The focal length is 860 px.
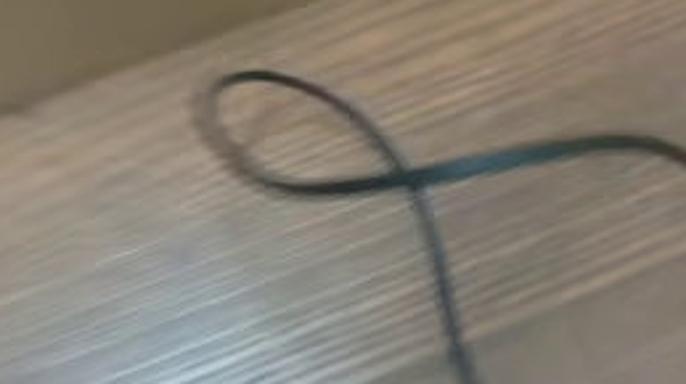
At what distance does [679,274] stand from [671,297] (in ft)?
0.04

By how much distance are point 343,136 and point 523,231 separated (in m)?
0.08

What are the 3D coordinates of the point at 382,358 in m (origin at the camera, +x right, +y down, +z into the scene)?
(0.015, 0.065, 0.339)

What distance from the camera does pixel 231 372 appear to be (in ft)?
1.09

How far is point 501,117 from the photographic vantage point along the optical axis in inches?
14.88

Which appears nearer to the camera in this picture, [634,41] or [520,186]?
[520,186]

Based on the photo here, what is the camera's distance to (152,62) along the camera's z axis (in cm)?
38.1

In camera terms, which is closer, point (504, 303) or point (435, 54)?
point (504, 303)

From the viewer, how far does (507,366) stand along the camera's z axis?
0.34 m

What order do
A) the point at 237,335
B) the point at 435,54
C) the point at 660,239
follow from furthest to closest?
the point at 435,54 > the point at 660,239 > the point at 237,335

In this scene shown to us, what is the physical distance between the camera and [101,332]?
336 mm

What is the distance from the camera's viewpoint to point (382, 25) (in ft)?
1.28

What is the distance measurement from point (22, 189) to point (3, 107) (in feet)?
0.13

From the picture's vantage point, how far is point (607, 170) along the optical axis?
1.219 feet

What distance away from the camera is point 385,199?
0.36m

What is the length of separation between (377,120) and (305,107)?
31 mm

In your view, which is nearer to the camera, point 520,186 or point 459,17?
point 520,186

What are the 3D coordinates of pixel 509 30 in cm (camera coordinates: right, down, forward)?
(7.4, -7.2, 39.3)

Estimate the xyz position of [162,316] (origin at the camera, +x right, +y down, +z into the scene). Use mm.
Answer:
(-72, 50, 340)

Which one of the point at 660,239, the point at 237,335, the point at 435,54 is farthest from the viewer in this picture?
the point at 435,54

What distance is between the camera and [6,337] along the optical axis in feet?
1.09

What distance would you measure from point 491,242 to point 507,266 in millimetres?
11

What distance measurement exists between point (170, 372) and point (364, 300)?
0.08m
